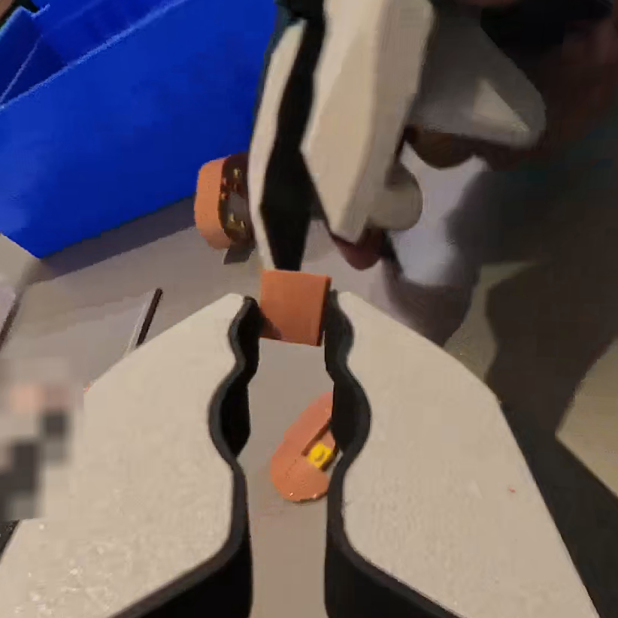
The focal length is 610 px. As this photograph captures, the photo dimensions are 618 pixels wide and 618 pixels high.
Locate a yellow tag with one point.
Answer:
[324,455]

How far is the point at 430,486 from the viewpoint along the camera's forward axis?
0.258 ft

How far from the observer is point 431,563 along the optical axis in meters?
0.07

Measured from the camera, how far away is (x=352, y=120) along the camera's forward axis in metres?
0.14

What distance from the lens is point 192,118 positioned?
33.7cm

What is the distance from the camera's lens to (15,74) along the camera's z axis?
486 mm

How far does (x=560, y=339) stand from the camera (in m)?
0.20

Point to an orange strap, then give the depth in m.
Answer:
[292,306], 0.139 m

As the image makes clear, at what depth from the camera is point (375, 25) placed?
135mm

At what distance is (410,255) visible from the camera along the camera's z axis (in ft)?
0.86
